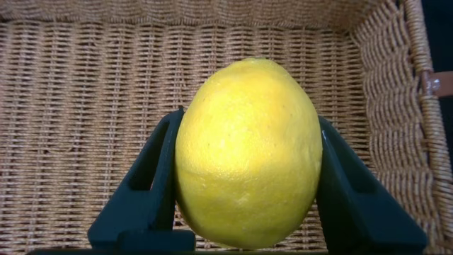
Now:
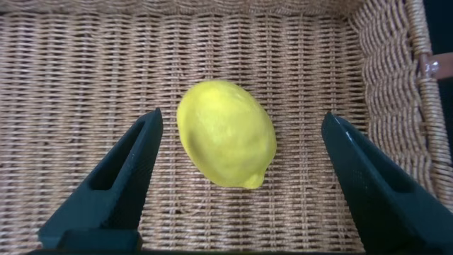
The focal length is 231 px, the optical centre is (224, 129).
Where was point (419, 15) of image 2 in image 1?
[420, 34]
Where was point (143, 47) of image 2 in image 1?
[146, 56]
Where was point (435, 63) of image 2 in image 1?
[436, 81]
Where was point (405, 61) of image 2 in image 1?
[407, 77]
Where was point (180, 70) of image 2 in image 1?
[183, 81]
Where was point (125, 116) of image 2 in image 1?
[126, 125]
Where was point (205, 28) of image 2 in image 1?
[208, 39]
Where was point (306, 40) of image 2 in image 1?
[308, 53]
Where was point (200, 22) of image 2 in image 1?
[203, 33]
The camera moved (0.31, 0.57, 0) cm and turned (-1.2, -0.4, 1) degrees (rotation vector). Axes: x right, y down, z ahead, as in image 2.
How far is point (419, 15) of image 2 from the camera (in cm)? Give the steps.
Same point in image 1: (420, 34)
Lens distortion: small
Corrected for the turn = (420, 34) rotated by (1.2, 0.4, -1) degrees = (423, 24)
Parallax in y = 24 − 15 = 9 px, too small to triangulate
Estimated depth ≈ 16.2 cm
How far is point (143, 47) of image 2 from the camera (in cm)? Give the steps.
Same point in image 1: (146, 56)
Lens distortion: small
Corrected for the turn = (146, 56) rotated by (1.2, 0.4, -1) degrees = (146, 52)
Parallax in y = 52 − 47 = 5 px, too small to triangulate
Estimated depth ≈ 21.7 cm
